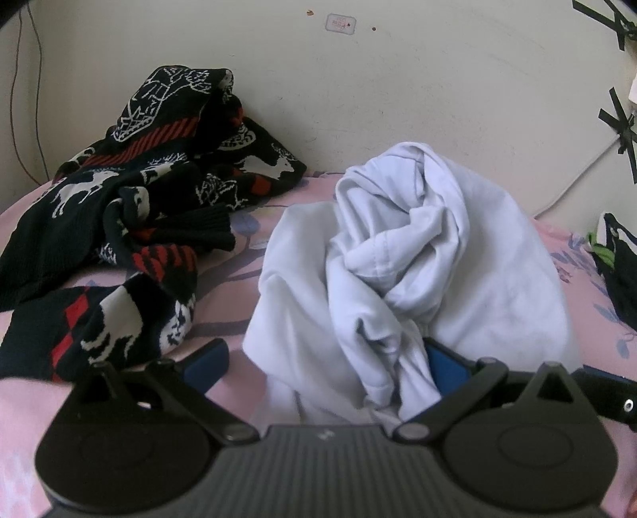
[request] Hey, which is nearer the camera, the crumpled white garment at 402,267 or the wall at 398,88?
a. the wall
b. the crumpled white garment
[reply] b
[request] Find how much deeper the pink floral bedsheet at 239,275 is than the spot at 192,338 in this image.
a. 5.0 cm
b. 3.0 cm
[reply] a
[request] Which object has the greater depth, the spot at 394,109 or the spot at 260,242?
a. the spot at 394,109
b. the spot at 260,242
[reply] a
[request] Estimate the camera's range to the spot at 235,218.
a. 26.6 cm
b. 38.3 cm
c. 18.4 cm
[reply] a
